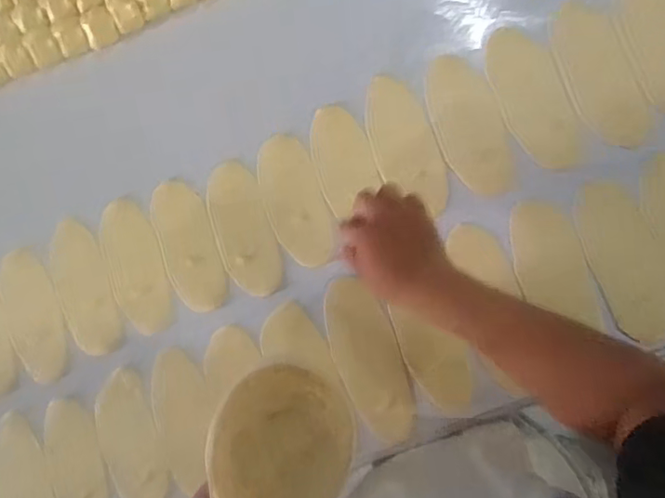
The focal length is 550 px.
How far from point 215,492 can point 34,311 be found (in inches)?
15.30

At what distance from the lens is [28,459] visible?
0.73m

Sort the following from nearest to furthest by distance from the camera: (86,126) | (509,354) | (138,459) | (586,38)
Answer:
(509,354), (586,38), (138,459), (86,126)

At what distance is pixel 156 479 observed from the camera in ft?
2.29

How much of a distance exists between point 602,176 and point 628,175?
0.091 feet

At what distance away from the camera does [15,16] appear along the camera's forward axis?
0.75m

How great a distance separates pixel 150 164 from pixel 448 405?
55.8cm

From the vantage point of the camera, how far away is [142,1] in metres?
0.72

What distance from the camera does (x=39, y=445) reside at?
728mm

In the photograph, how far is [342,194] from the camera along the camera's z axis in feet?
2.28

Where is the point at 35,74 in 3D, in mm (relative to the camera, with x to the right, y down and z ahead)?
(-413, -243, 762)

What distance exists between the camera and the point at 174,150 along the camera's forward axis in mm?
841

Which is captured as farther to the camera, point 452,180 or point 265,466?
point 452,180

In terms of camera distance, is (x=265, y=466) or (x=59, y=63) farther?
(x=59, y=63)

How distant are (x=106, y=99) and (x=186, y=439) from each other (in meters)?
0.49

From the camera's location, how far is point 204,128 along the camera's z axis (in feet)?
2.74

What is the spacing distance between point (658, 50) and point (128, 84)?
71.1 centimetres

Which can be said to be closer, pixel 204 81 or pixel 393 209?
pixel 393 209

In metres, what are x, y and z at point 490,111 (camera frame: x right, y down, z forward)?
(0.194, -0.170, 0.672)

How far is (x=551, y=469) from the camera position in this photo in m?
0.57

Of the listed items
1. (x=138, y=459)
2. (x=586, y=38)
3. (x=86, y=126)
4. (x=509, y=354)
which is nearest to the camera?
(x=509, y=354)

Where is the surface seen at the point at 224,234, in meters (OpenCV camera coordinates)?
(-0.141, -0.019, 0.714)

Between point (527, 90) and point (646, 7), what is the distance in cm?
19.0
